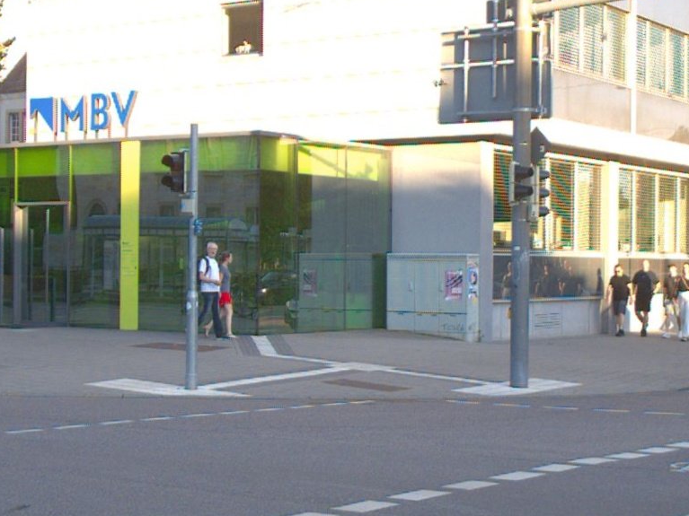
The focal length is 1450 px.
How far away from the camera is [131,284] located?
98.5 ft

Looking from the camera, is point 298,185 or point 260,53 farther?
point 260,53

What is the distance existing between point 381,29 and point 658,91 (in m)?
9.25

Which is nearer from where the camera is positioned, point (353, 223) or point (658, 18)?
point (353, 223)

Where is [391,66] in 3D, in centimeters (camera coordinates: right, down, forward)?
(102, -399, 3184)

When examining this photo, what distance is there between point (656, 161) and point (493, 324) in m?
9.96

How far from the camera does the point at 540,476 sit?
35.9 ft

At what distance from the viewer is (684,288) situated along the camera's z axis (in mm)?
34753

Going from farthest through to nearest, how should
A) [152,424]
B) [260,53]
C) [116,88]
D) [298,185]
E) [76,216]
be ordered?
1. [116,88]
2. [260,53]
3. [76,216]
4. [298,185]
5. [152,424]

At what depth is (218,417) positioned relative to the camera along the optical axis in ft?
52.6

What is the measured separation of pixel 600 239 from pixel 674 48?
269 inches

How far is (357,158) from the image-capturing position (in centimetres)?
3257

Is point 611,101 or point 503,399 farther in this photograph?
point 611,101

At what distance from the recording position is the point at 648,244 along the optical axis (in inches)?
1531

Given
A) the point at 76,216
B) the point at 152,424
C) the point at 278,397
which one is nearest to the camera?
the point at 152,424

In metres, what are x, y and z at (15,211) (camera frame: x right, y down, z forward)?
(-7.23, -0.99, 31.80)

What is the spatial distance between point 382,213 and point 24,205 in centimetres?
792

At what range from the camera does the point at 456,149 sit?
31.3m

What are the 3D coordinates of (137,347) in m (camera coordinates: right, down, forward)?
(-3.60, 1.49, 25.16)

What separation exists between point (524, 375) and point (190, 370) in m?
5.24

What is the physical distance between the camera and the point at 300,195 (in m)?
29.2

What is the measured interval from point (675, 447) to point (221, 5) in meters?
23.1

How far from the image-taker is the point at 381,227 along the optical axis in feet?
106
